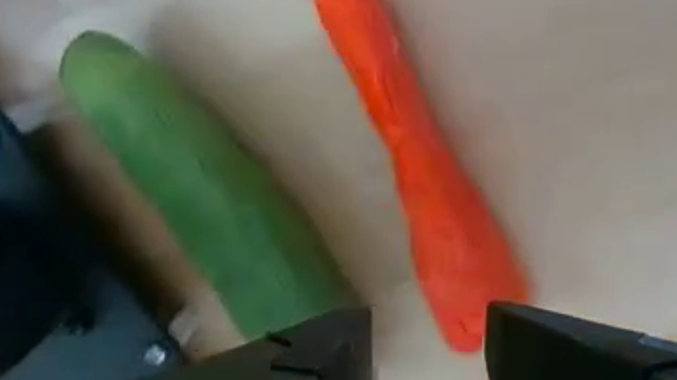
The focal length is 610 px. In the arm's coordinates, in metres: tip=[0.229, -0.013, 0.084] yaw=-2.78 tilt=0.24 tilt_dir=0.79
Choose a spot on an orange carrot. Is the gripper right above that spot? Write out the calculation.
Orange carrot: pixel (407, 167)
Spot straight below the gripper: (466, 157)
Gap right in the image ≈ -0.018 m
Gap up in the image ≈ -0.002 m
Image right, in the arm's axes = (cos(yaw), sin(yaw)) = (cos(-2.78), sin(-2.78)) = (-0.935, -0.354)
Image up, in the arm's axes = (-sin(yaw), cos(yaw)) = (0.354, -0.935)
Move = gap right · image right + gap up · image up = -0.018 · (-0.935, -0.354) + (-0.002) · (0.354, -0.935) = (0.016, 0.008) m
New position = tip + move = (0.229, -0.013) + (0.016, 0.008) = (0.245, -0.005) m
Distance to move = √(0.016² + 0.008²) = 0.018 m
Lined up (within 0.02 m)? 0.018 < 0.02, so yes
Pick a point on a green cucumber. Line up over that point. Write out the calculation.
Green cucumber: pixel (201, 193)
Spot straight below the gripper: (466, 157)
Gap right in the image ≈ -0.086 m
Gap up in the image ≈ -0.012 m
Image right, in the arm's axes = (cos(yaw), sin(yaw)) = (cos(-2.78), sin(-2.78)) = (-0.935, -0.354)
Image up, in the arm's axes = (-sin(yaw), cos(yaw)) = (0.354, -0.935)
Move = gap right · image right + gap up · image up = -0.086 · (-0.935, -0.354) + (-0.012) · (0.354, -0.935) = (0.076, 0.042) m
New position = tip + move = (0.229, -0.013) + (0.076, 0.042) = (0.305, 0.029) m
Distance to move = √(0.076² + 0.042²) = 0.087 m
Lined up before the move (within 0.02 m)? 0.087 ≥ 0.02, so no
